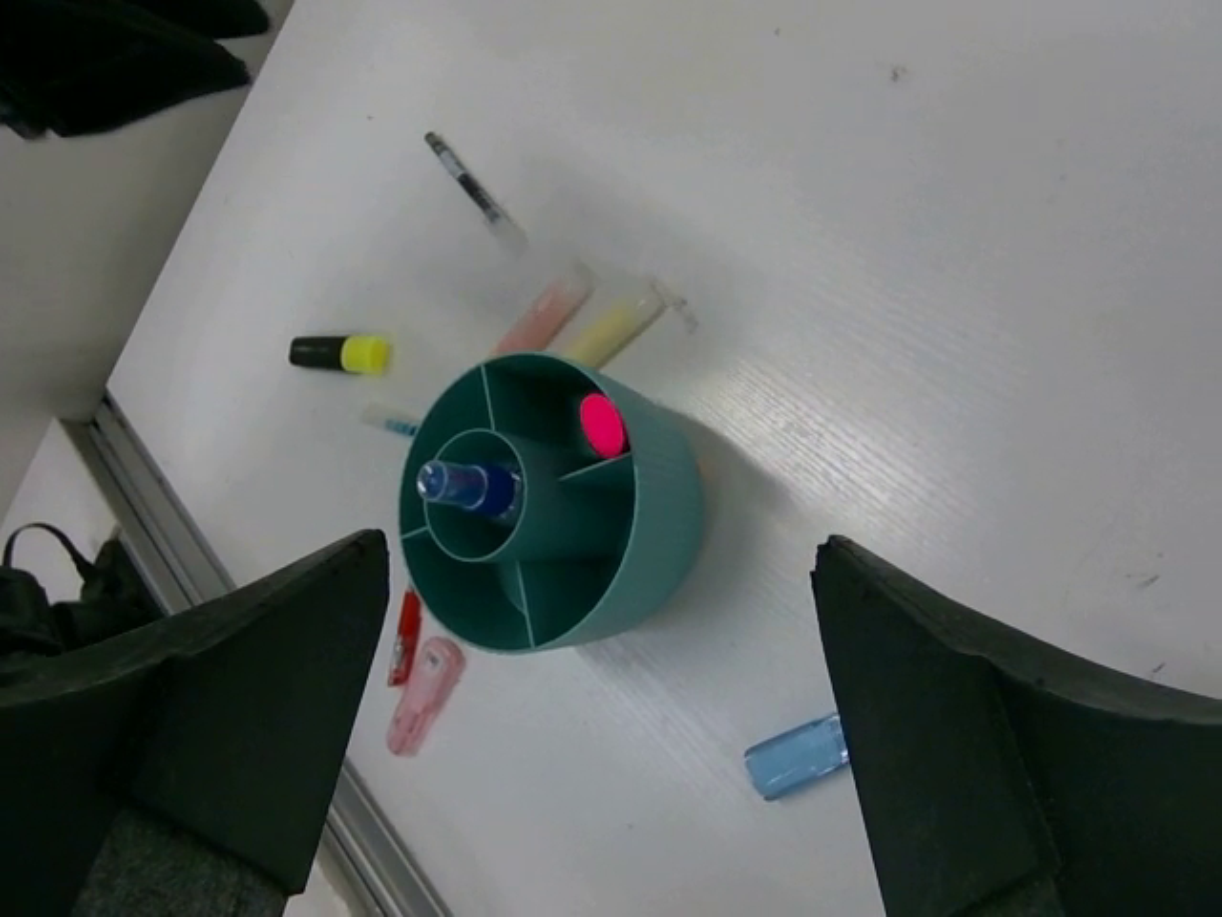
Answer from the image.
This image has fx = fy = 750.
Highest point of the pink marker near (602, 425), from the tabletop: 4.4 inches
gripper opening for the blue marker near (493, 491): 0.8 inches
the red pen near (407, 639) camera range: 20.0 inches
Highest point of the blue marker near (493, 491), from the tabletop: 6.3 inches
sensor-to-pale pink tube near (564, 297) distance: 18.9 inches
